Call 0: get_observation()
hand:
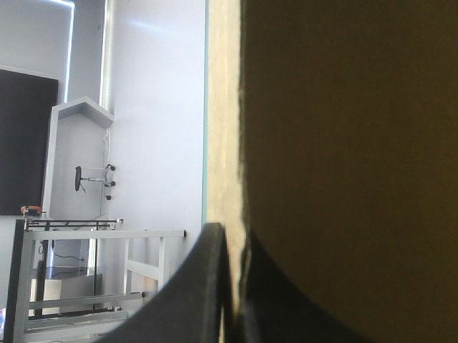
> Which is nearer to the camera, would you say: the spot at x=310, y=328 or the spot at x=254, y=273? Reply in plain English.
The spot at x=310, y=328, by the look of it.
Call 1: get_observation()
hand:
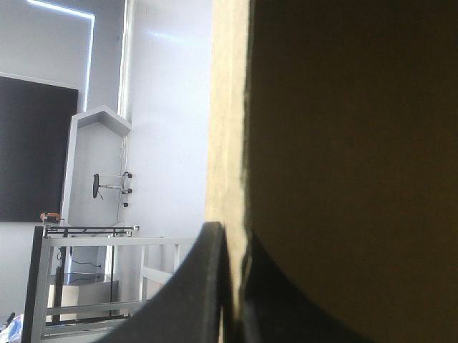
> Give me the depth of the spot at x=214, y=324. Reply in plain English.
About 6.5 cm from the camera.
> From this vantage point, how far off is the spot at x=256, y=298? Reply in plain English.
The spot at x=256, y=298 sits about 7.3 cm away.
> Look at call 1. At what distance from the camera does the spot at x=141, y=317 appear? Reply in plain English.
The camera is 6.6 cm from the spot at x=141, y=317.
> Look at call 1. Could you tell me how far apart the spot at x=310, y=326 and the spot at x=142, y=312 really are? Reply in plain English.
Close to 3.1 cm.
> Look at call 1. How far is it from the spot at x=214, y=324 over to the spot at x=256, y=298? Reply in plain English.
The distance is about 1.2 cm.
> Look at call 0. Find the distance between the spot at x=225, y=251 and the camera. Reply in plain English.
Roughly 10.3 cm.
